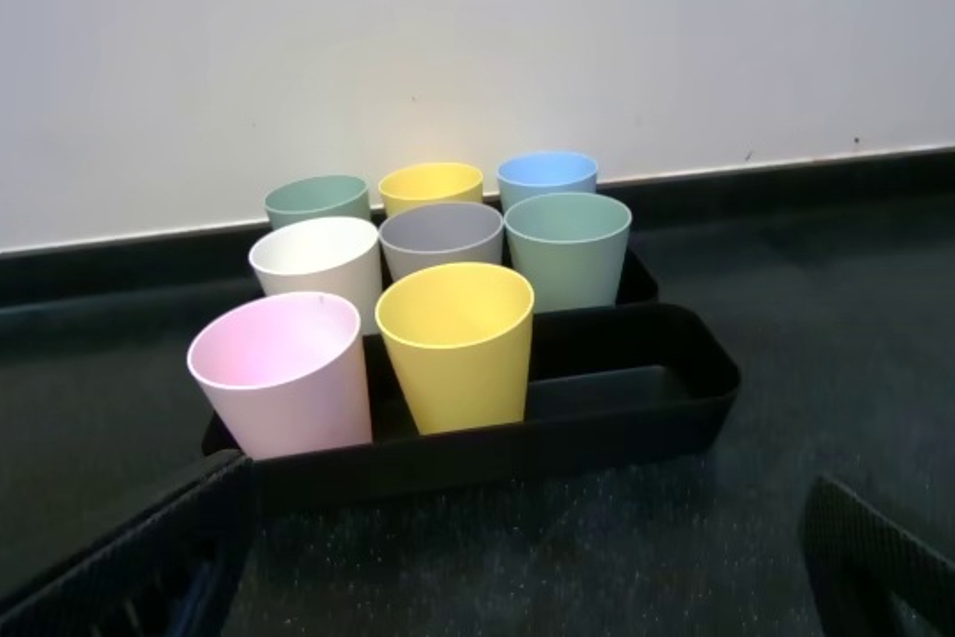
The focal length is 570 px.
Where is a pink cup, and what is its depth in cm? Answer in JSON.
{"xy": [276, 363], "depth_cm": 29.6}
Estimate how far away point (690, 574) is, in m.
0.242
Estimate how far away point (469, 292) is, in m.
0.308
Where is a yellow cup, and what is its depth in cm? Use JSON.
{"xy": [453, 310], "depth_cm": 31.0}
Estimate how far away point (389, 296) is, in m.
0.287
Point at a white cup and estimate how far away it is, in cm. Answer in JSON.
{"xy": [340, 271], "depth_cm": 32.9}
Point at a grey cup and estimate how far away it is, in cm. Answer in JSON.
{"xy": [446, 232], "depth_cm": 38.4}
